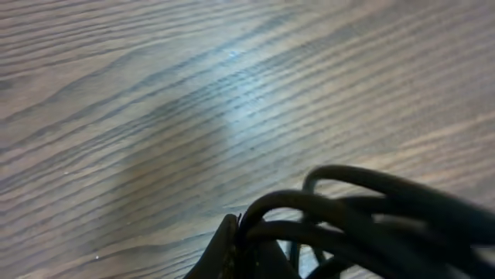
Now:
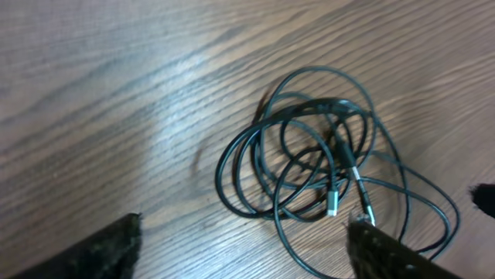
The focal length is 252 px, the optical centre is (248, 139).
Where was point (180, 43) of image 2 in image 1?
[211, 34]
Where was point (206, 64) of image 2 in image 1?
[241, 59]
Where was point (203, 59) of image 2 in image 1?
[237, 52]
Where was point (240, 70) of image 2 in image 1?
[281, 67]
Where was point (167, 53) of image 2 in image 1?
[195, 45]
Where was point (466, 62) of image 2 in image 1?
out of view
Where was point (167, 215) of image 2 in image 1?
[180, 234]
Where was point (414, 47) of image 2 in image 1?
out of view
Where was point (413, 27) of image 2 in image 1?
out of view
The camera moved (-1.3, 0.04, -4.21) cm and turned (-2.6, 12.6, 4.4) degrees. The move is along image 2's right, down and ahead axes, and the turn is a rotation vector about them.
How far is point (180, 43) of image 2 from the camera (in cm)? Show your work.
Match in image 1: (211, 34)
Lens distortion: small
Without the rotation = (211, 34) rotated by (2.6, -12.6, -4.4) degrees = (141, 19)
Shift in x = 141 - 180 = -39 px
Pixels from centre = 141 - 248 = -107 px
Depth = (focal length × move right - pixels from centre × move ahead) / shift = (252 × (-1.3) - (-107) × (-4.21)) / (-39) = (-327.6 - 450.47) / (-39) = -778.07 / (-39) = 20.0 cm
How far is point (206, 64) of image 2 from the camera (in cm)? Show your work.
Match in image 1: (241, 59)
Lens distortion: small
Without the rotation = (241, 59) rotated by (2.6, -12.6, -4.4) degrees = (177, 46)
Shift in x = 177 - 206 = -29 px
Pixels from centre = 177 - 248 = -71 px
Depth = (focal length × move right - pixels from centre × move ahead) / shift = (252 × (-1.3) - (-71) × (-4.21)) / (-29) = (-327.6 - 298.91) / (-29) = -626.51 / (-29) = 21.6 cm
